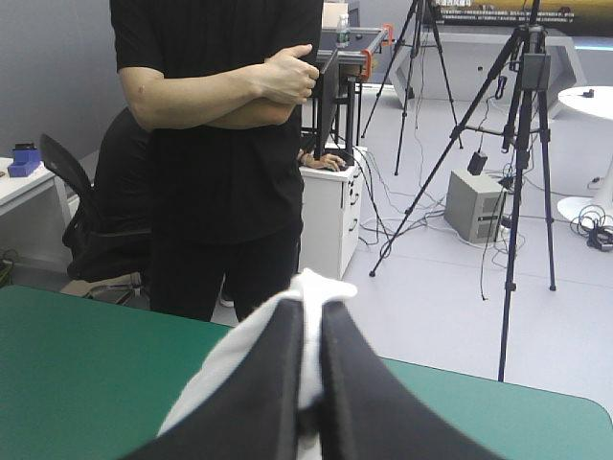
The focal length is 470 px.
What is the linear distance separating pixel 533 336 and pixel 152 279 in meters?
1.627

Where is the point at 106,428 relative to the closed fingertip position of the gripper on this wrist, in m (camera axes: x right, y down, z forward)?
(-0.302, 0.303, 0.602)

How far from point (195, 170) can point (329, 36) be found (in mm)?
2538

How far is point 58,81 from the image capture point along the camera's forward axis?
9.751 ft

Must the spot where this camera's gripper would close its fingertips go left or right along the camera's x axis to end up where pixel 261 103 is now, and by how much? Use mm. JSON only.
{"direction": "left", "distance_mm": 87}

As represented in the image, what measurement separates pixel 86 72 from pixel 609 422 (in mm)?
3350

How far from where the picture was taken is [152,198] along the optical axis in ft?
3.793

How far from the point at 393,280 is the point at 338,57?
4.011 ft

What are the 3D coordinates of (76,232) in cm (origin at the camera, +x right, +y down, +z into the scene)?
(-97.6, 10.5, 203.0)

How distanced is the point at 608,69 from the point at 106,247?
12.756ft

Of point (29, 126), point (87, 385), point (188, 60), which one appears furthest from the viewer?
point (29, 126)

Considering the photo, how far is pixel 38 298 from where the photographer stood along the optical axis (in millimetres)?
1009

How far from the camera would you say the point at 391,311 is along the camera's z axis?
220.5cm

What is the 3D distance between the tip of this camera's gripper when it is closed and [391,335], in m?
2.039

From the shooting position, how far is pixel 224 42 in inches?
37.59

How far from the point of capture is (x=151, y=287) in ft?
4.223

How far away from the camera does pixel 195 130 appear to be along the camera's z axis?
3.315 feet

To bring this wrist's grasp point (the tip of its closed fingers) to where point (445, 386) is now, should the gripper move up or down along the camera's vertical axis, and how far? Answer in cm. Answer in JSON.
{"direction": "down", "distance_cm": 27.0}

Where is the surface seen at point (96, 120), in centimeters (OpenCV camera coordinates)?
(-146.7, -61.3, 334.5)

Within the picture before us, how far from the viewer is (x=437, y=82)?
4706 millimetres

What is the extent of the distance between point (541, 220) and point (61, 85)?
3114mm

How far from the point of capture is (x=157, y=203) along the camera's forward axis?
3.750ft

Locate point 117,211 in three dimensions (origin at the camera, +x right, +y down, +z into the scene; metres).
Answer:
(-0.713, 0.014, 1.804)

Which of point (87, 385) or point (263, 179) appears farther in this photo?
point (263, 179)

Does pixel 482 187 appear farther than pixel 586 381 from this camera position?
Yes

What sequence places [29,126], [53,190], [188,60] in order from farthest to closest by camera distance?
1. [29,126]
2. [53,190]
3. [188,60]

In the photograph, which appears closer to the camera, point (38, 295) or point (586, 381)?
point (38, 295)
